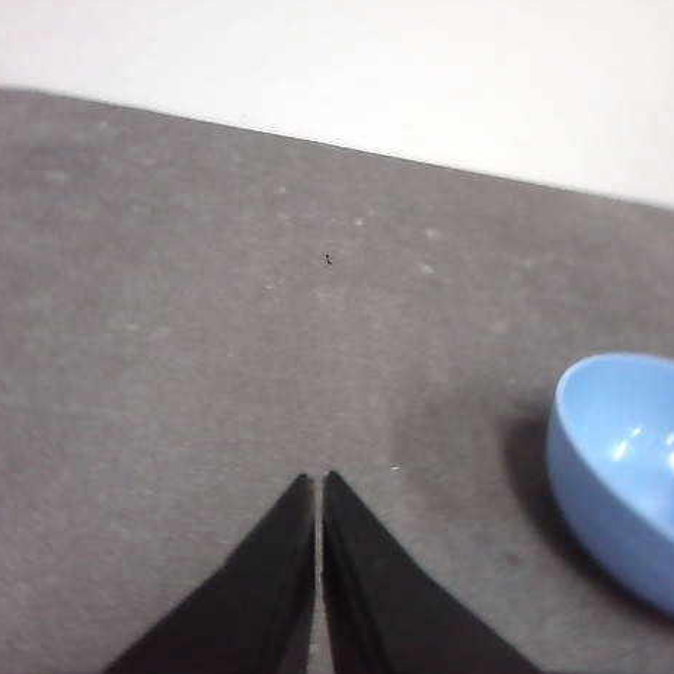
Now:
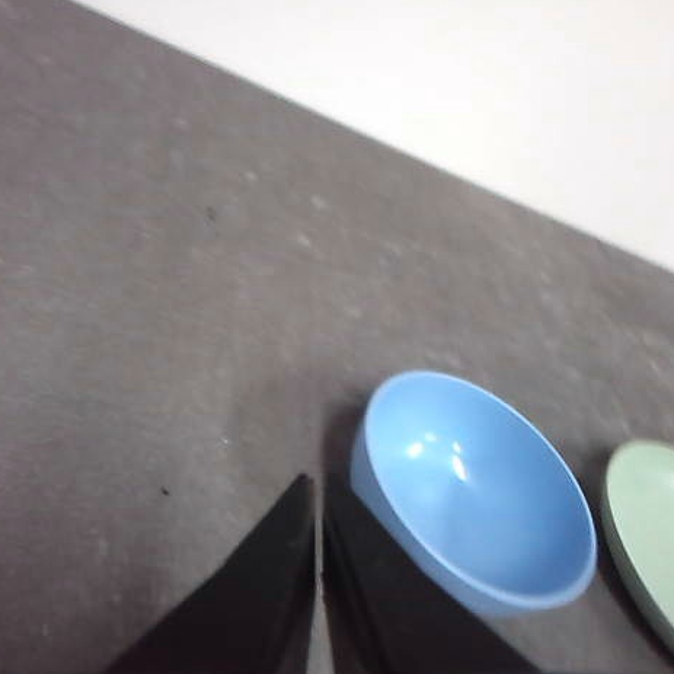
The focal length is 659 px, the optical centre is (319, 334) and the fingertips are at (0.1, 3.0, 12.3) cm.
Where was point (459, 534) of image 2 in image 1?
out of view
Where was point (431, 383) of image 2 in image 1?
[622, 365]
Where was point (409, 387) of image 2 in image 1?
[597, 372]
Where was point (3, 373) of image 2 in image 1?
[155, 426]
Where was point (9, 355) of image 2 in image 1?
[159, 409]
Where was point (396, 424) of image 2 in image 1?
[594, 416]
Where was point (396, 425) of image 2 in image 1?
[595, 418]
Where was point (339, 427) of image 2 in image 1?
[518, 441]
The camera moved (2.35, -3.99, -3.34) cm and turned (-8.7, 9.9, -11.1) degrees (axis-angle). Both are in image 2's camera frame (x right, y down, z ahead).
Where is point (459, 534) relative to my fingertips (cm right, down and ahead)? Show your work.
Match in image 1: out of view, so can't triangulate
Depth by eye ≈ 36.0 cm
Right of the camera = (x - centre x) · depth / focal length = (459 - 319) · 36.0 / 659 = 7.6 cm
Down from the camera = (y - centre y) · depth / focal length = (534 - 334) · 36.0 / 659 = 10.9 cm
Offset = (right, down, depth) - fingertips = (7.6, 10.9, 36.0) - (0.1, 3.0, 12.3) = (7.5, 7.9, 23.7) cm
Between the fingers? no
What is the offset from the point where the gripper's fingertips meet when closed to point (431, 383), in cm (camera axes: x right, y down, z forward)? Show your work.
Match in image 1: (622, 365)
Lens distortion: small
With the camera's turn undone = (622, 365) rotated by (8.7, -9.9, 11.1) degrees = (492, 310)
Disparity in y = 310 - 383 = -73 px
Pixels from centre = 310 - 334 = -24 px
Depth = (focal length · move down - pixels from centre · move ahead) / disparity = (659 · (-3.99) - (-24) · (-3.34)) / (-73) = (-2629.41 - 80.16) / (-73) = -2709.57 / (-73) = 37.1 cm
Right of the camera = (x - centre x) · depth / focal length = (431 - 319) · 37.1 / 659 = 6.3 cm
Down from the camera = (y - centre y) · depth / focal length = (383 - 334) · 37.1 / 659 = 2.8 cm
Offset = (right, down, depth) - fingertips = (6.3, 2.8, 37.1) - (0.1, 3.0, 12.3) = (6.2, -0.2, 24.8) cm
Between the fingers? no
